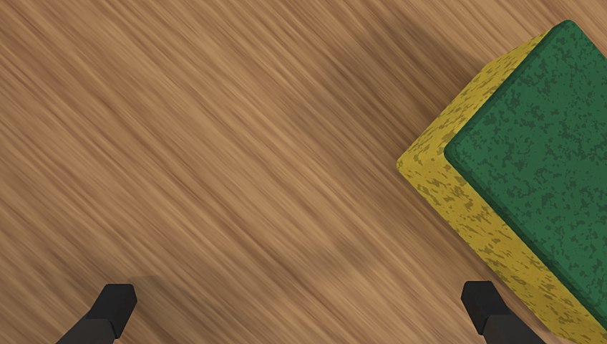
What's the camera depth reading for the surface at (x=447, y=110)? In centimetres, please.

14.4

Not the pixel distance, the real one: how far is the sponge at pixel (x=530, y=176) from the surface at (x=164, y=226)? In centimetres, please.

11.5

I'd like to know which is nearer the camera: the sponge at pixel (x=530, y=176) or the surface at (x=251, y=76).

sponge at pixel (x=530, y=176)

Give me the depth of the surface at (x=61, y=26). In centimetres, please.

12.6

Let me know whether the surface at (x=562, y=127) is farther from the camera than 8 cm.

yes

